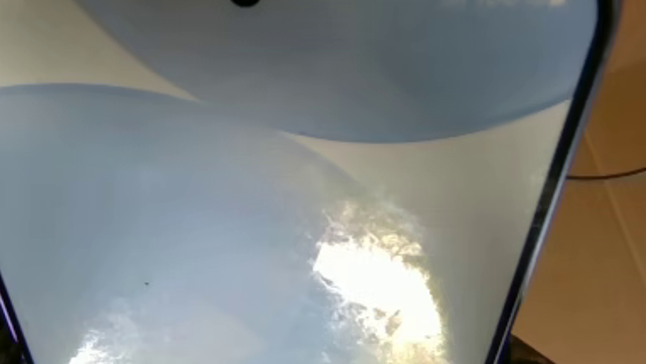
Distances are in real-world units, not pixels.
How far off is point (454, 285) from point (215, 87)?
0.149ft

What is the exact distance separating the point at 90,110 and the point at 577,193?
33.99 inches

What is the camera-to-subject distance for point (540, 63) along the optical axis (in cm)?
6.5

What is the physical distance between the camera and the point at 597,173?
826mm

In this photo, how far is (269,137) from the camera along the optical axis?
0.224ft

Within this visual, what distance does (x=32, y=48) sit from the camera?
2.35 inches

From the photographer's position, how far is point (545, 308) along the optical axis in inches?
33.09

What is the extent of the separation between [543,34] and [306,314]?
51mm

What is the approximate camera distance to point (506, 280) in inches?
3.23

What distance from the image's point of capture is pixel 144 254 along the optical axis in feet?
0.25

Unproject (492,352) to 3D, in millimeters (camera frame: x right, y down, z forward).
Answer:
(26, 27, 90)

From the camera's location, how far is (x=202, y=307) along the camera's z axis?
0.08 metres

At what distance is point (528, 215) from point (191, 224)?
45mm

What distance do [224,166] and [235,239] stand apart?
0.01 metres

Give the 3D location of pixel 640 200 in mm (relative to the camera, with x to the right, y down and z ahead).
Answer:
(438, 25, 807)

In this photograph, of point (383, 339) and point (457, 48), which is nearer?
point (457, 48)

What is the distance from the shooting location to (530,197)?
0.07 m

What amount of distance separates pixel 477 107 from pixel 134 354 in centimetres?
6.5

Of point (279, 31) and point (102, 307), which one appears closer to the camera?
point (279, 31)

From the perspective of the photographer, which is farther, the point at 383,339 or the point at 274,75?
the point at 383,339

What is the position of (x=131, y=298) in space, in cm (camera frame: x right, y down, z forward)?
(-2.9, 1.8, 8.2)
